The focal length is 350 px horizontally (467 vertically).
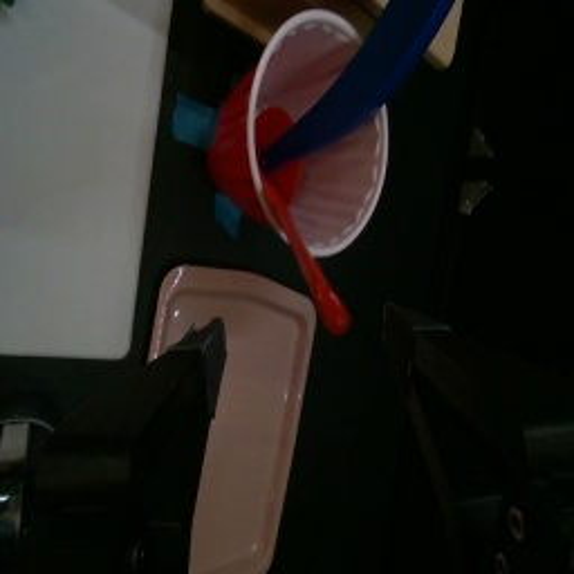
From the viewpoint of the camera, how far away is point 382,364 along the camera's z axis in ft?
1.422

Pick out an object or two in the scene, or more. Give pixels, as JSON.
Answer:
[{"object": "blue utensil", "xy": [373, 79]}, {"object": "red handle", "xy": [317, 281]}, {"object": "pink tray", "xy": [227, 429]}]
